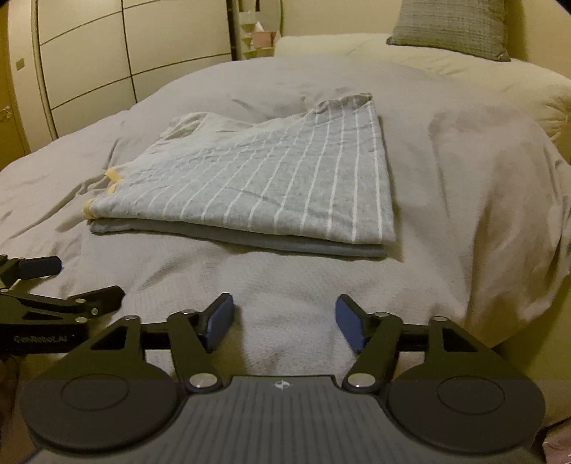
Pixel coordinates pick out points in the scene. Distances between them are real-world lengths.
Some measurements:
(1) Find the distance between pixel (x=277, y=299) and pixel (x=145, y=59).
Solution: Approximately 2.375 m
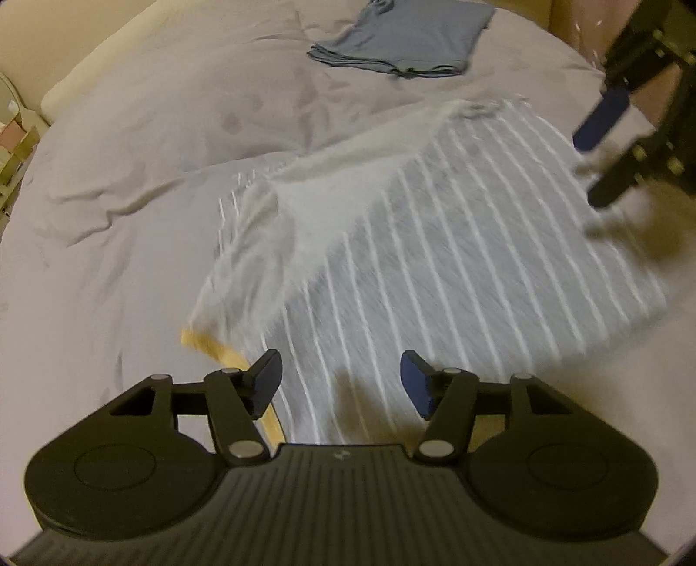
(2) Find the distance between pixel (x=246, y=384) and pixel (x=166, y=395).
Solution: Approximately 0.027 m
